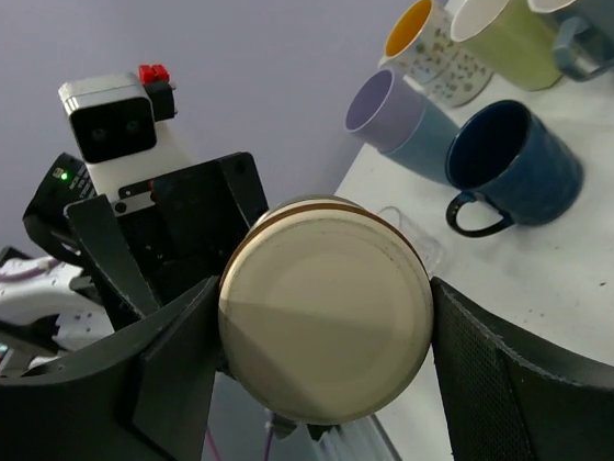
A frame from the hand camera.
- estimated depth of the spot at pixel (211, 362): 0.118 m.
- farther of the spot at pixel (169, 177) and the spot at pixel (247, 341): The spot at pixel (169, 177).
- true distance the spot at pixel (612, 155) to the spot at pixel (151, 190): 0.362 m.
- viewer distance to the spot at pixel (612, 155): 0.347 m.
